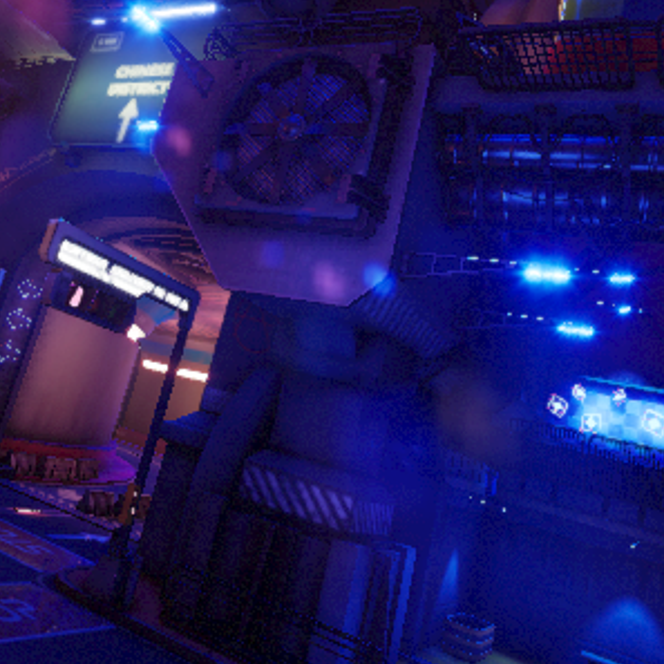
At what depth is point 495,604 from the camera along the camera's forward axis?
84.4ft

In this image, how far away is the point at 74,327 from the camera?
3527cm

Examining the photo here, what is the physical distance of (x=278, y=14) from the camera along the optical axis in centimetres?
2182

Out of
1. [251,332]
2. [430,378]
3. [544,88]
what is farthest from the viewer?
[430,378]

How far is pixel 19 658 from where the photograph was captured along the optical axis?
498 inches

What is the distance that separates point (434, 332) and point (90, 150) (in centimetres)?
1571

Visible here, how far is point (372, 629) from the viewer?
17378 millimetres

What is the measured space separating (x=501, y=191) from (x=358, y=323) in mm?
4543

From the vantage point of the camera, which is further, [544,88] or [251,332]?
[251,332]

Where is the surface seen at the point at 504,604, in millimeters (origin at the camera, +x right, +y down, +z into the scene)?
(5239, 8337, 25652)

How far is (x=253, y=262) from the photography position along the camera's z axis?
15988mm

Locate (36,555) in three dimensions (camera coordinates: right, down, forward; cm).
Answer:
(-793, 580, 1956)

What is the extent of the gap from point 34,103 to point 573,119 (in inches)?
896

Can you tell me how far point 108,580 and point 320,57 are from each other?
12.8 m

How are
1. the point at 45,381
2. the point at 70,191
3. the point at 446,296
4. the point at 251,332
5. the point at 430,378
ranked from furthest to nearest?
the point at 45,381, the point at 70,191, the point at 430,378, the point at 251,332, the point at 446,296

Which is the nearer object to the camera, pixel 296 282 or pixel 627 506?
pixel 296 282

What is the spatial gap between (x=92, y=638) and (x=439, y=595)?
35.8 ft

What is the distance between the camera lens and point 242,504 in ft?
58.0

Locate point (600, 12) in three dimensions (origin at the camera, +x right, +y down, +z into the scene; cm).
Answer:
(1382, -1669, 3666)

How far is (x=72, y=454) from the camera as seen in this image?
121 feet

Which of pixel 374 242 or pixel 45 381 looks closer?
pixel 374 242

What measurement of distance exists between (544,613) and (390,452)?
757 cm

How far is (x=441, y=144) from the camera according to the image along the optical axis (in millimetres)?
16521
